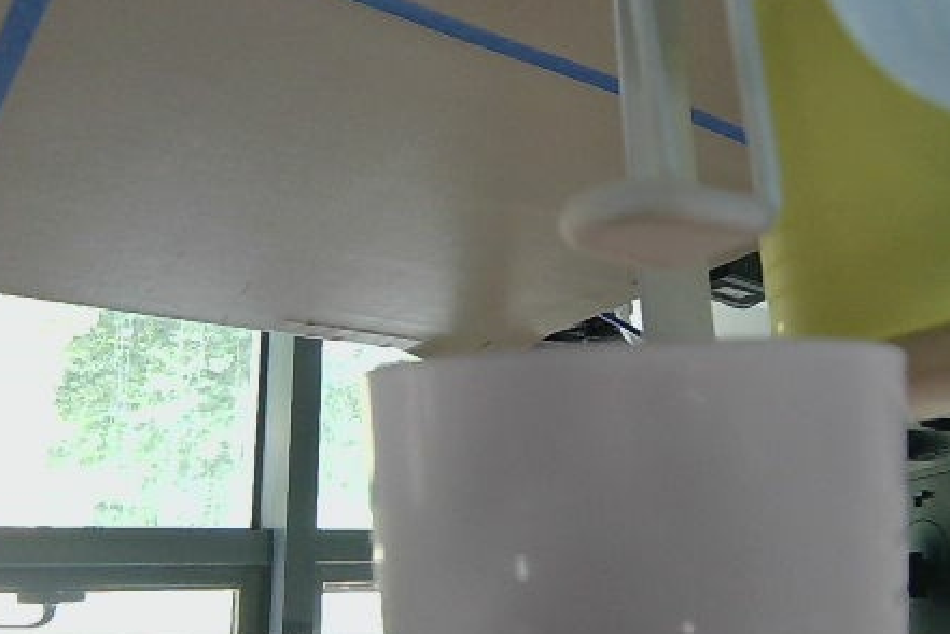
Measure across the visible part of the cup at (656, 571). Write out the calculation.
True span: about 5.6 cm
Opposite edges: (380, 571), (905, 571)
Span in the image = 905 - 380 = 525 px
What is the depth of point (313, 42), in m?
0.361
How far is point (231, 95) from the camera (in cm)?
39.5
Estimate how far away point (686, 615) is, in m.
0.089
